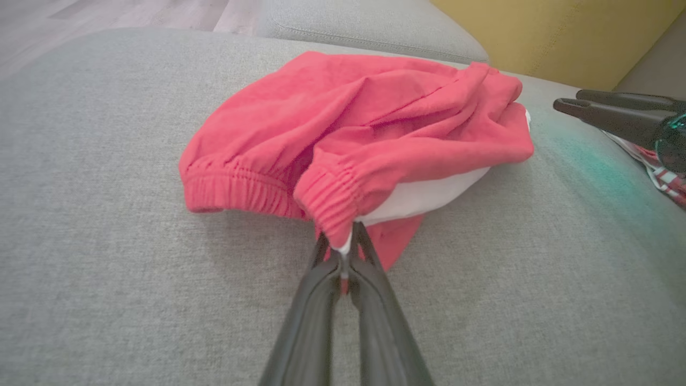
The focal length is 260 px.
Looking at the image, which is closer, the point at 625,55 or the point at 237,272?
the point at 237,272

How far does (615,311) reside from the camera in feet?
0.549

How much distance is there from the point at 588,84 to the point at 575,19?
17.4 centimetres

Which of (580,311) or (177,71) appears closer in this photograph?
(580,311)

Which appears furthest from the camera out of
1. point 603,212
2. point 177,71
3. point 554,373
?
point 177,71

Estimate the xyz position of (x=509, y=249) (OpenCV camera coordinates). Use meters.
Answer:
(0.113, 0.030, 0.175)

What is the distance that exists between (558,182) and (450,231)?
134 millimetres

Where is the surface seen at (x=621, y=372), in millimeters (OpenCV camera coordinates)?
(173, 104, 150)

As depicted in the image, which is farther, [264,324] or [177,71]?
[177,71]

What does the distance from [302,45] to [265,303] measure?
33.3 cm

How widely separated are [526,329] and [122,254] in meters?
0.225

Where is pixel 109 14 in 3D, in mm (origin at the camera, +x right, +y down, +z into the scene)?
(-1130, -922, 1186)

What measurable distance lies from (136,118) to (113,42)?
7.26 inches

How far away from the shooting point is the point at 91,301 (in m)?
0.115

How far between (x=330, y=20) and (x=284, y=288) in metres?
0.576

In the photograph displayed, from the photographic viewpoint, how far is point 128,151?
0.168 m

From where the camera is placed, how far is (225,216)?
0.151 meters

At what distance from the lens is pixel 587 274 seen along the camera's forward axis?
0.581ft

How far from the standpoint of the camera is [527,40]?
23.11 inches

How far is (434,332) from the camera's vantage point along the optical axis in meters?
0.139

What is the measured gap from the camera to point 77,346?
0.106 meters

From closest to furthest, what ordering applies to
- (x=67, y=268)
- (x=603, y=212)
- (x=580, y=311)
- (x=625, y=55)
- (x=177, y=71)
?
(x=67, y=268)
(x=580, y=311)
(x=603, y=212)
(x=177, y=71)
(x=625, y=55)

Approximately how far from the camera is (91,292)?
11.7 cm
